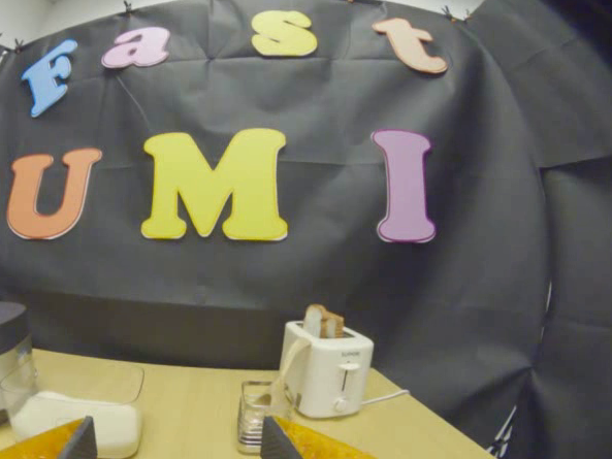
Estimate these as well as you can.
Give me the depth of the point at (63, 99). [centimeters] 78.1 cm
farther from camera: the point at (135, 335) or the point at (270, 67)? the point at (270, 67)
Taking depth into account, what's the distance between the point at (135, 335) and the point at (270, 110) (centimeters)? 73.6 cm
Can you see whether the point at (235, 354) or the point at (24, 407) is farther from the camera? the point at (235, 354)
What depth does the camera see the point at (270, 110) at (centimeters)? 84.7 cm
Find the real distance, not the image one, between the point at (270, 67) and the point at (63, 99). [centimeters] 61.5 cm
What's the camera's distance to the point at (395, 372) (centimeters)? 79.1 cm
